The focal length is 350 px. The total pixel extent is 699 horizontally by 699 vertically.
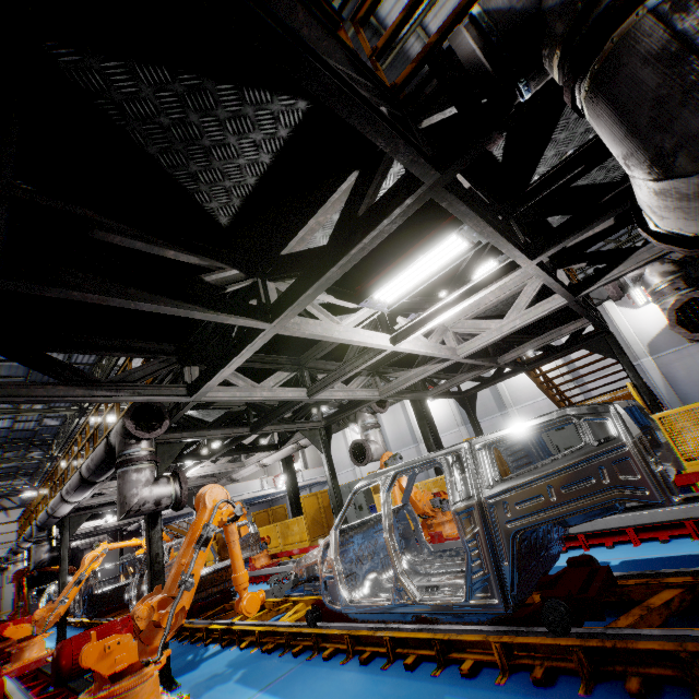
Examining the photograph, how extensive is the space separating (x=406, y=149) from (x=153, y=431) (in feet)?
16.0

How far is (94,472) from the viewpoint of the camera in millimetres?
6254

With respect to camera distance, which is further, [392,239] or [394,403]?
[394,403]

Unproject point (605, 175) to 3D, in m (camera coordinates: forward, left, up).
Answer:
(4.07, -2.98, 2.03)

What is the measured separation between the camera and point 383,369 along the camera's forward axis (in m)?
7.62

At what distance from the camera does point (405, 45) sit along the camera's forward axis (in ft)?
22.3

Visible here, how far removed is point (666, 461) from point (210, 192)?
5.03 metres

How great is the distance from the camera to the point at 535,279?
5.63 meters

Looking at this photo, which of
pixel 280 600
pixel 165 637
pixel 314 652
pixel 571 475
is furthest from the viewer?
pixel 280 600

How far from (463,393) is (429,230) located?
7.49m

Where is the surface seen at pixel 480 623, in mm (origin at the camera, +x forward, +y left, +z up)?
(3105, -1160, -2431)

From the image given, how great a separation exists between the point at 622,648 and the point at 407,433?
28.5 m

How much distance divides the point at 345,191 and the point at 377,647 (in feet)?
15.8

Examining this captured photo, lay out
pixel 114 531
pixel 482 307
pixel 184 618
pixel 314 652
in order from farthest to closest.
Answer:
pixel 114 531 → pixel 482 307 → pixel 314 652 → pixel 184 618

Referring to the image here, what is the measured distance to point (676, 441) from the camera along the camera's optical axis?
6855 millimetres

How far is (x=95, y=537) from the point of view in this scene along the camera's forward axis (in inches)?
792

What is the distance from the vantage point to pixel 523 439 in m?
4.35

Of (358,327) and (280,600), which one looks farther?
(280,600)

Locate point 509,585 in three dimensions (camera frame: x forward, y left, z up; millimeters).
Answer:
(2826, -1294, -1912)

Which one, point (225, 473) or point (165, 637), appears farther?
point (225, 473)

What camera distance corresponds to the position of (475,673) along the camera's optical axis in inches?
121

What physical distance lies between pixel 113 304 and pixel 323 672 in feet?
14.5

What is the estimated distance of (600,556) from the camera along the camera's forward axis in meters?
4.88
